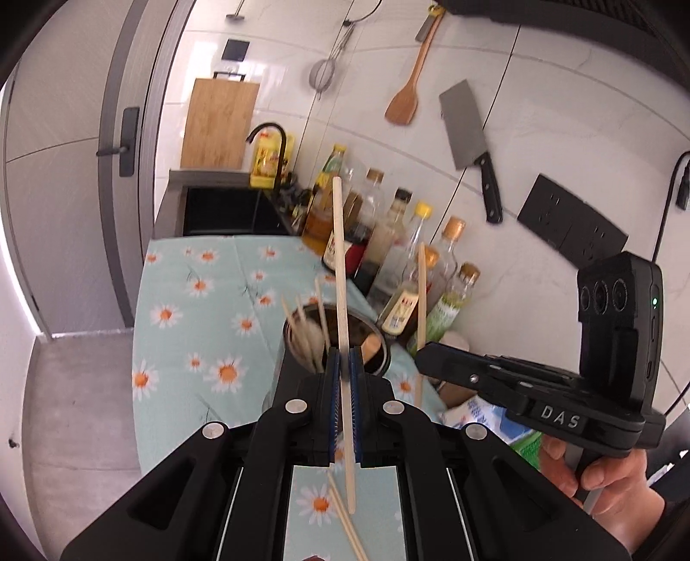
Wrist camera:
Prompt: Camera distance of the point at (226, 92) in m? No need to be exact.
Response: 0.70 metres

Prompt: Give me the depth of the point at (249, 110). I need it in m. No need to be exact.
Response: 0.80 metres

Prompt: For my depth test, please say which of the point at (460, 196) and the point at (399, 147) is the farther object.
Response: the point at (399, 147)

